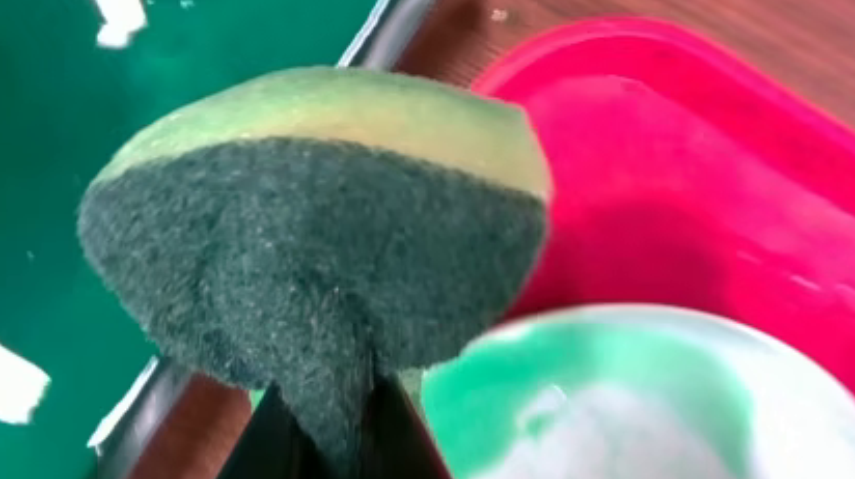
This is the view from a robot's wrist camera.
What's the camera's distance to the red tray?
=> about 197 mm
What's the camera's distance to the sponge?
=> about 72 mm
Can you estimate how wide the sponge actually is?
=> about 42 mm
